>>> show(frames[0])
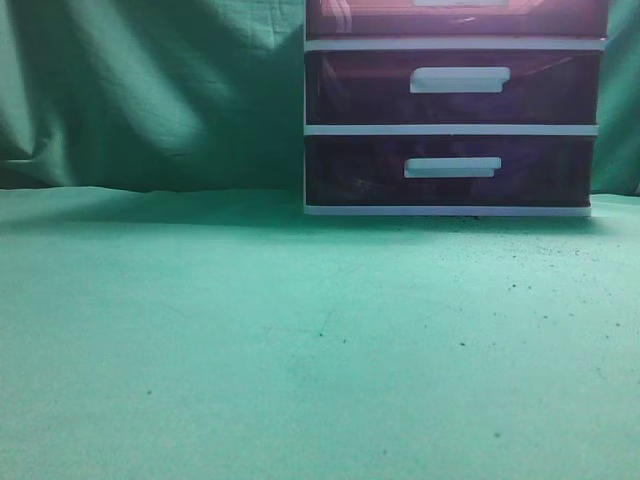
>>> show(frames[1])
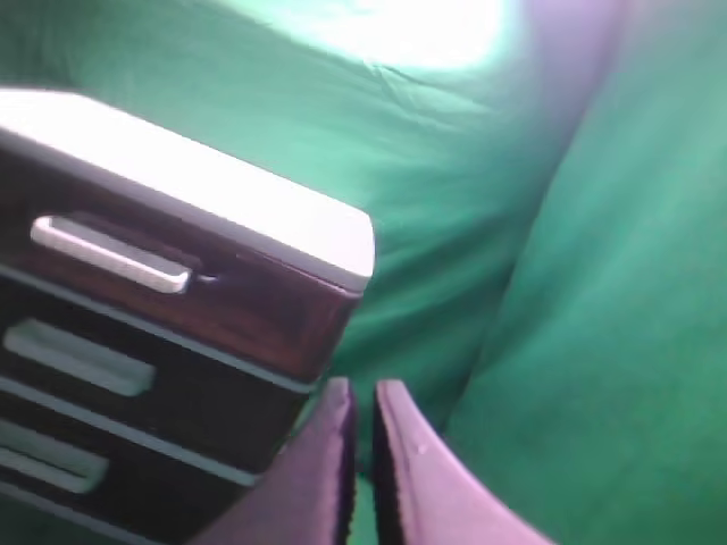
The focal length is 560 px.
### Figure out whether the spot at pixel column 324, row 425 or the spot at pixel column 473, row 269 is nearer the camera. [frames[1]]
The spot at pixel column 324, row 425.

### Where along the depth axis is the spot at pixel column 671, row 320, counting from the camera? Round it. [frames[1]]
12 inches.

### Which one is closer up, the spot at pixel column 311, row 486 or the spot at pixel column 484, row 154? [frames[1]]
The spot at pixel column 311, row 486.

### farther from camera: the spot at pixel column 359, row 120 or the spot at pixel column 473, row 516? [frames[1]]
The spot at pixel column 359, row 120.

